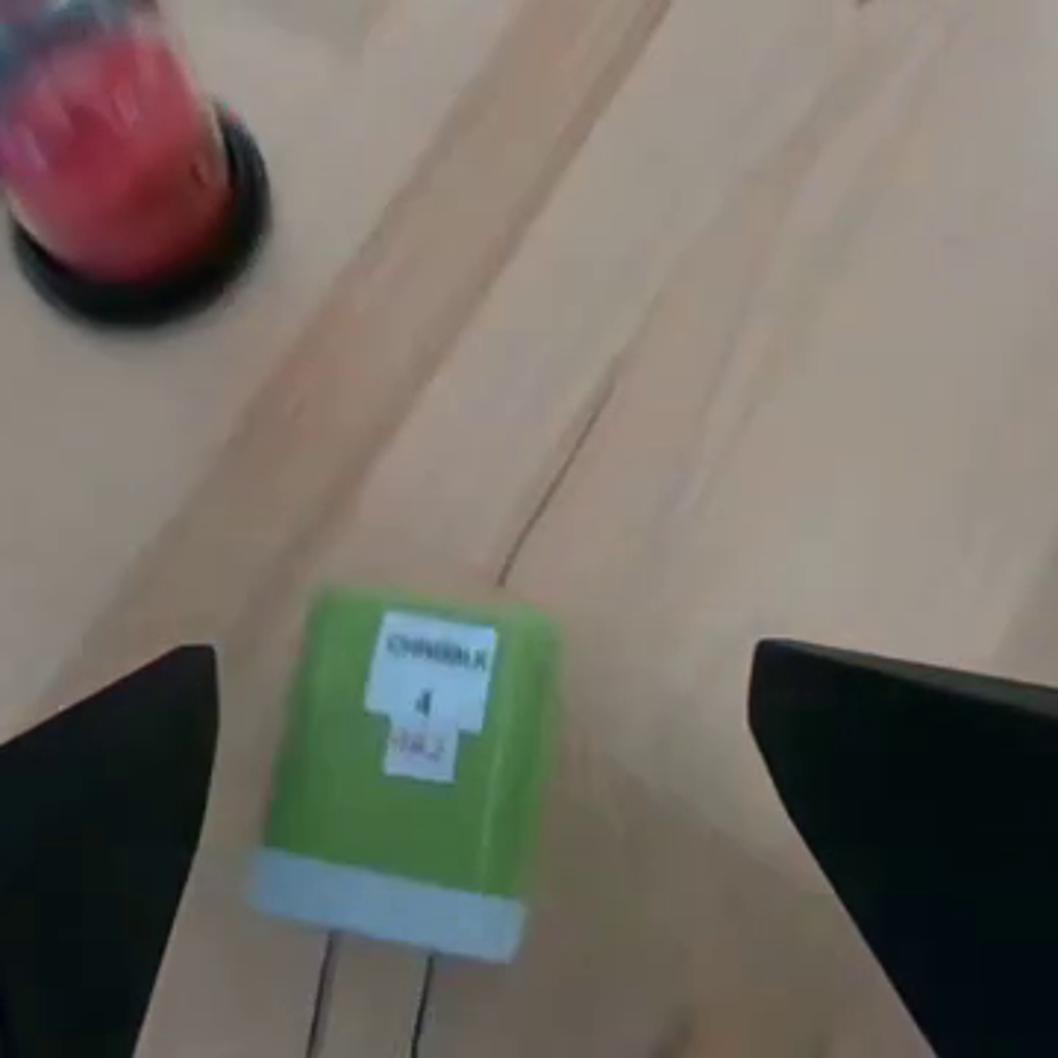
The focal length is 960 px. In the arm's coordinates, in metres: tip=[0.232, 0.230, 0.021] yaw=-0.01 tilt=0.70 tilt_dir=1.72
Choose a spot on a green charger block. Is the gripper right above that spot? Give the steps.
Green charger block: at (395, 856)
Where the gripper would land: (501, 690)
Error right in the picture ≈ -0.012 m
Error up in the picture ≈ -0.019 m
Picture right, in the arm's axes = (cos(yaw), sin(yaw)) = (cos(-0.01), sin(-0.01)) = (1.000, -0.010)
Picture up, in the arm's axes = (-sin(yaw), cos(yaw)) = (0.010, 1.000)
Move = error right × picture right + error up × picture up = -0.012 × (1.000, -0.010) + (-0.019) × (0.010, 1.000) = (-0.012, -0.019) m
Target = tip + move = (0.232, 0.230) + (-0.012, -0.019) = (0.220, 0.211) m
Length of the move = √((-0.012)² + (-0.019)²) = 0.022 m
Lined up (within 0.02 m)? 0.022 ≥ 0.02, so no
